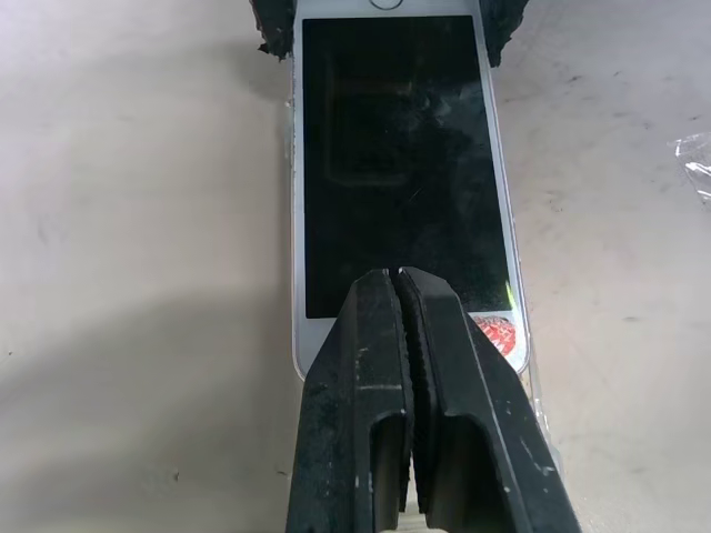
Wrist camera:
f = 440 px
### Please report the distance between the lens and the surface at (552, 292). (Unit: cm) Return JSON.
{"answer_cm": 11.4}

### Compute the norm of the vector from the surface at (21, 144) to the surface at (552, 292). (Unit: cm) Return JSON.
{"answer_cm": 15.5}

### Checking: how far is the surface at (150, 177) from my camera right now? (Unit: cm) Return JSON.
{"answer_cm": 12.5}

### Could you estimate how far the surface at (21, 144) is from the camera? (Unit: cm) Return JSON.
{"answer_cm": 12.6}

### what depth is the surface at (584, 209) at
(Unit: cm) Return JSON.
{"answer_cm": 12.3}

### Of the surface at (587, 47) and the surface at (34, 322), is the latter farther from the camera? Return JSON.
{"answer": false}

